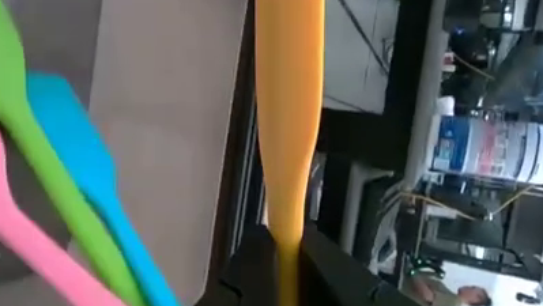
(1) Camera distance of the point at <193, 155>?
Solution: 0.344 meters
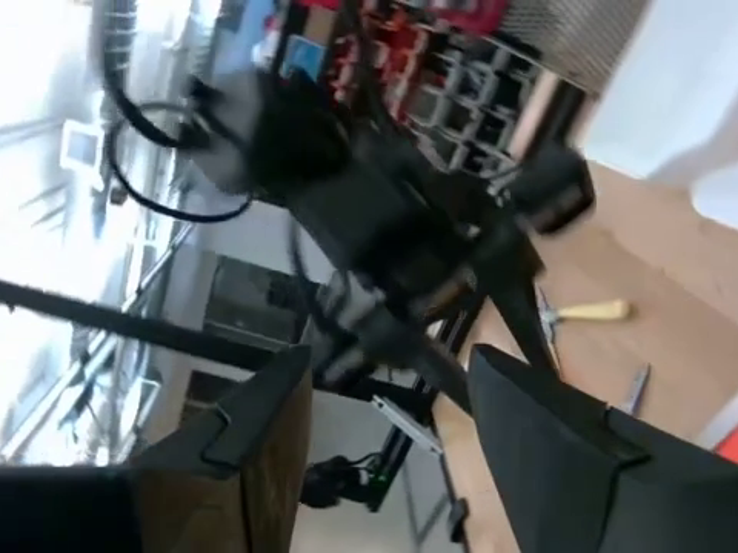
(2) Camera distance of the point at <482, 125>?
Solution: 2.345 meters
